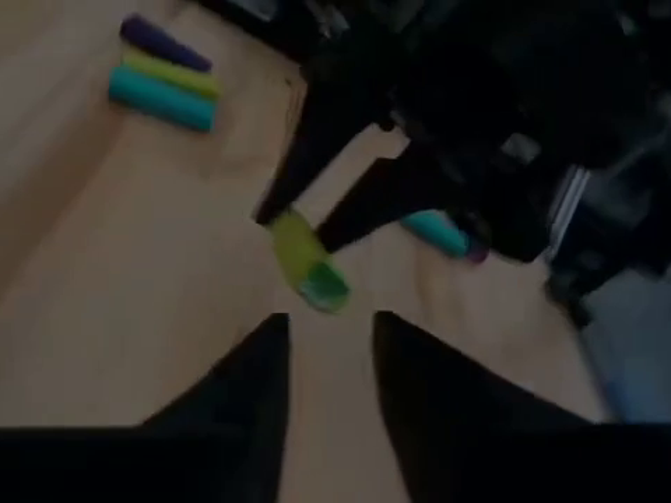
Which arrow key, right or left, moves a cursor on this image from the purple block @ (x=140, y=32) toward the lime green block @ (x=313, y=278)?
Right.
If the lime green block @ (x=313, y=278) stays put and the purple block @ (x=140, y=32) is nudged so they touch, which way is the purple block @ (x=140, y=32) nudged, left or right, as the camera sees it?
Right.
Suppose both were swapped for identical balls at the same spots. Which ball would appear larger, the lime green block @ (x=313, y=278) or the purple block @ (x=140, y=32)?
The lime green block.
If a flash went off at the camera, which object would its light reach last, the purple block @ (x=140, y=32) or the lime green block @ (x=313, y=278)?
The purple block.
